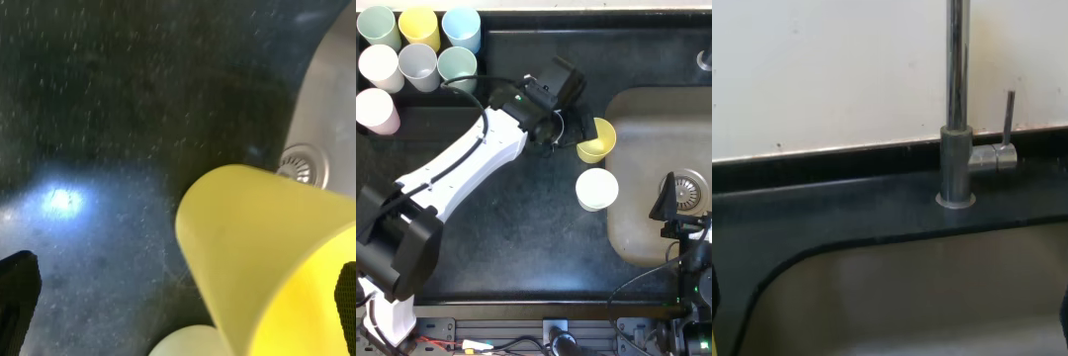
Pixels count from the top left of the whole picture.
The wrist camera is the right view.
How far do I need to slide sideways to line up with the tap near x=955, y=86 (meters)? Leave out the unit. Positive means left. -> -0.058
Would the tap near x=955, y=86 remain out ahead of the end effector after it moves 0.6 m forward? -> No
